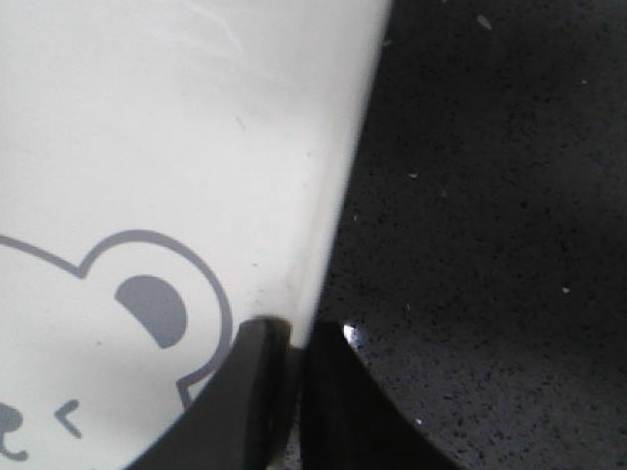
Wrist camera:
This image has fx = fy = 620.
> depth of point column 59, row 278
[centimeters]
About 13.6 centimetres.
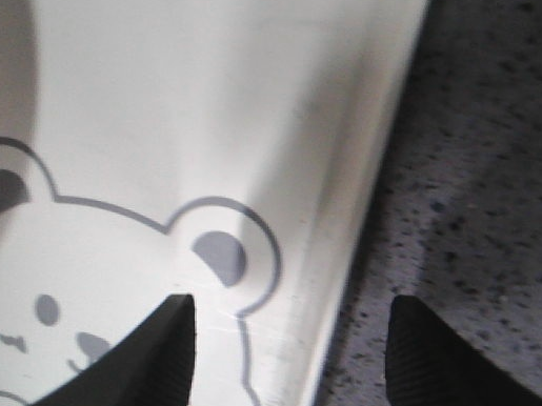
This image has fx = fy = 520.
> depth of point column 57, row 266
[centimeters]
About 16.4 centimetres.
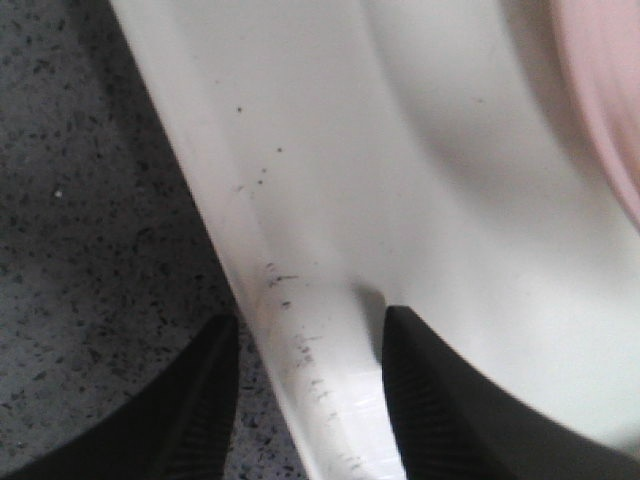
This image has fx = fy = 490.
> depth of point column 408, row 378
[centimeters]
About 9.6 centimetres.
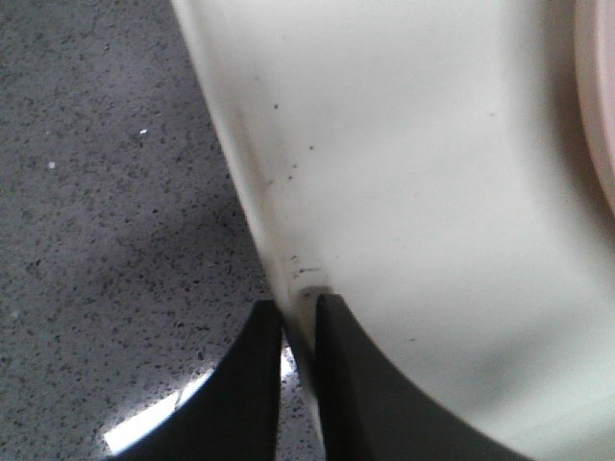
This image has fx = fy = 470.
> depth of point column 35, row 367
[centimeters]
About 22.4 centimetres.
